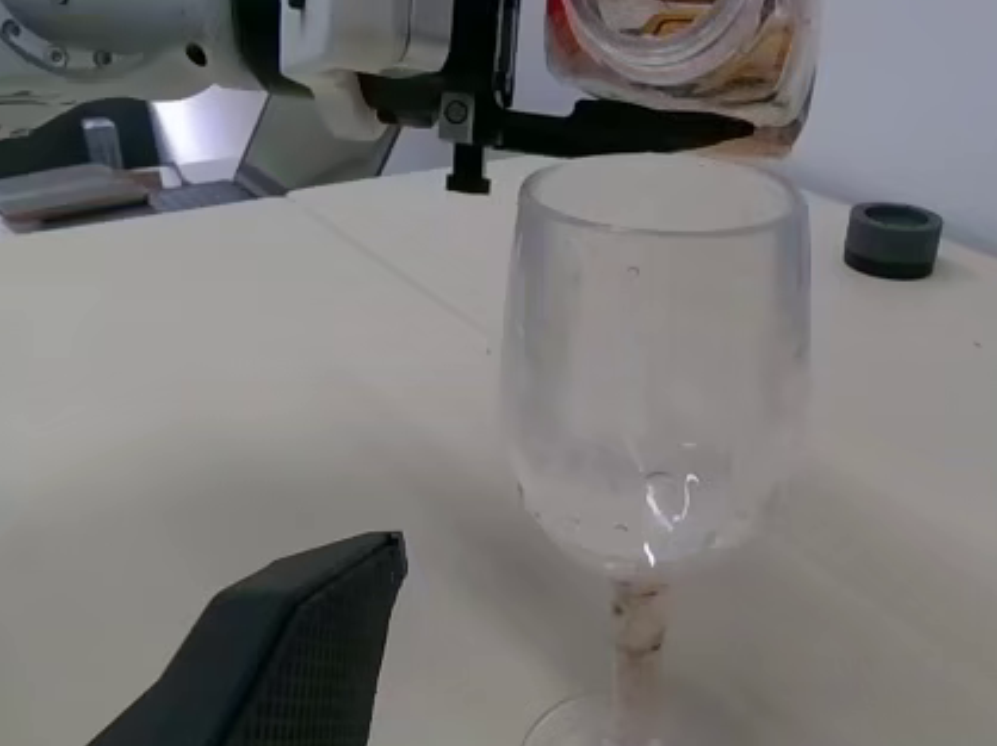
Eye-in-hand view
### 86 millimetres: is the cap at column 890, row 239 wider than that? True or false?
False

